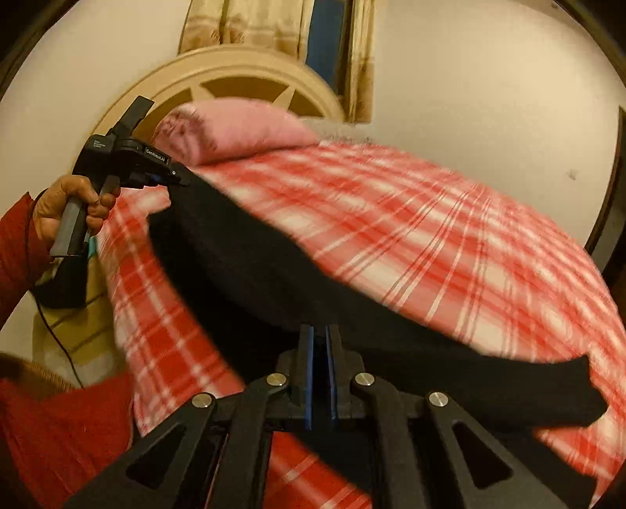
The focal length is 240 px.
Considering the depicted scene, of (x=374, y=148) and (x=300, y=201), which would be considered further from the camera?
(x=374, y=148)

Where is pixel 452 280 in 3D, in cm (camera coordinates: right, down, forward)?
(19.1, 1.4, 29.7)

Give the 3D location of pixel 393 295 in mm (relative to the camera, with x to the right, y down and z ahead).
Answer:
(89, 28, 264)

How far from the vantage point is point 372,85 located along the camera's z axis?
4.217 feet

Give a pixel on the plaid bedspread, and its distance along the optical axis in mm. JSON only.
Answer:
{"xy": [430, 234], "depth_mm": 400}

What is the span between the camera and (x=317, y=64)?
1.130 metres

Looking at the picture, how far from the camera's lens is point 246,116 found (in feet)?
1.933

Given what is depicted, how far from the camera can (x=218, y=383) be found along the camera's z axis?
170 mm

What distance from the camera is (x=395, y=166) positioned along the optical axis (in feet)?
2.595

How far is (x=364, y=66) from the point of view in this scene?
1207mm

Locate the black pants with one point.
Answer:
(273, 282)

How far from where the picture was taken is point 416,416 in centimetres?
6.2

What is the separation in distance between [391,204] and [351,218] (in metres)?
0.143

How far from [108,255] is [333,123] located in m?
1.124

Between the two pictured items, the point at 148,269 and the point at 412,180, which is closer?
the point at 148,269

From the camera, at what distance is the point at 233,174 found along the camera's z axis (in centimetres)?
53.1

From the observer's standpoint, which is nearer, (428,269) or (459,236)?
(428,269)

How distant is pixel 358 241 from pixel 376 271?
65 millimetres

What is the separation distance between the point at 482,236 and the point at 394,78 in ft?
5.002
